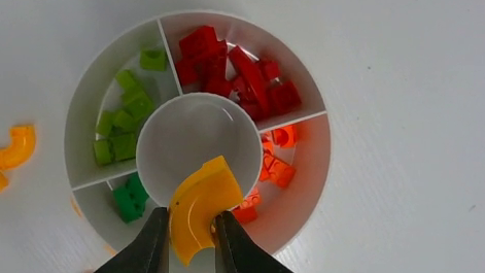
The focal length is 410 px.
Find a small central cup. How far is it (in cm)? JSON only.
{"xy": [195, 128], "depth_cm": 20.3}
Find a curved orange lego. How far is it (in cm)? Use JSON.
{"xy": [9, 158], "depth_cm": 30.4}
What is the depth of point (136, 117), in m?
0.271
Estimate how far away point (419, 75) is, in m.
0.309
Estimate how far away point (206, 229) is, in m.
0.147
